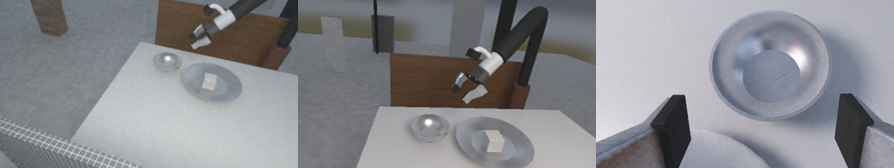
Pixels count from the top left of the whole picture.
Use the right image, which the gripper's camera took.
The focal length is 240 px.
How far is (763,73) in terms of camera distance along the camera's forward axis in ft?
0.817

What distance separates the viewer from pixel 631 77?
0.907 feet

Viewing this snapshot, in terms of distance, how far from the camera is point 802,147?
22.0cm

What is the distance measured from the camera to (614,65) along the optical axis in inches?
11.27

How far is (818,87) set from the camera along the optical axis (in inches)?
8.39

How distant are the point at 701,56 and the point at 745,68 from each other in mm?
54

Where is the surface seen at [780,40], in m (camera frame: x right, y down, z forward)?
(0.039, -0.047, 0.253)

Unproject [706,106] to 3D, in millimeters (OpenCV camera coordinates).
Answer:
(-38, 23, 250)

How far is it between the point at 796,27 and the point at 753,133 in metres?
0.115

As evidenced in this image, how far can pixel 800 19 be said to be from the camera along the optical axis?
0.742 feet

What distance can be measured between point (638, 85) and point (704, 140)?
0.355 ft

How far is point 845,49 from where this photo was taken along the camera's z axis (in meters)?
0.250

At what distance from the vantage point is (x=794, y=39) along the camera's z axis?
0.807ft
